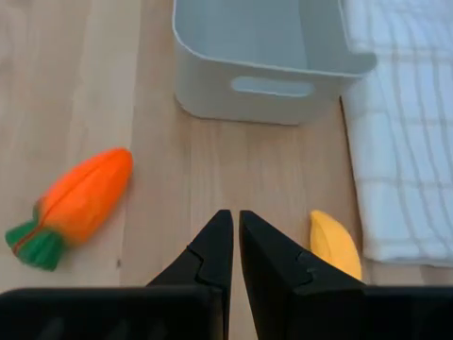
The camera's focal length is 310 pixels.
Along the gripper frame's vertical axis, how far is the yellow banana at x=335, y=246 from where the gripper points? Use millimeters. 64 down
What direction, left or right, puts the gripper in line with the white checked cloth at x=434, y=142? right
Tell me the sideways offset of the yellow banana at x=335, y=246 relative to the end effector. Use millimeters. 76 to the right
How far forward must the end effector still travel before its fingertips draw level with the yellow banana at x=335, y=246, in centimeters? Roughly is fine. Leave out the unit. 8
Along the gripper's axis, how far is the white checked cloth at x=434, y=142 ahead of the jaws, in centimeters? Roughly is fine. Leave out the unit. 17
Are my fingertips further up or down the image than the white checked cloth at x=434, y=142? down
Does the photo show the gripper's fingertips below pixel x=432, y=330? no
